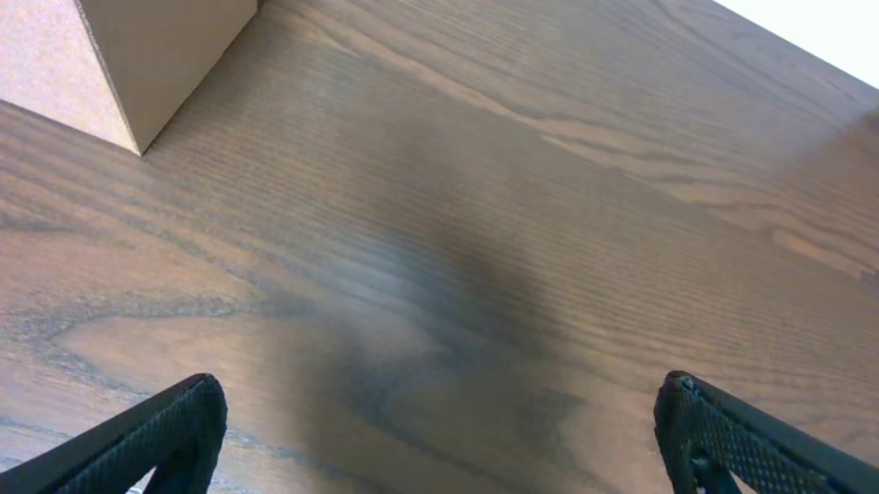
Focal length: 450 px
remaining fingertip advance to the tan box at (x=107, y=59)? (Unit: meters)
0.121 meters.
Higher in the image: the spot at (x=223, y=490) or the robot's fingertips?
The robot's fingertips.
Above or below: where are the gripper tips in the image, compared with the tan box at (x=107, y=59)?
Below.
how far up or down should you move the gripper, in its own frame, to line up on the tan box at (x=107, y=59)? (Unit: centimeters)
Up: 6.5 centimeters.
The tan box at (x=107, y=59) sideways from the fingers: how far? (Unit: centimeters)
Left: 13.4 centimeters.
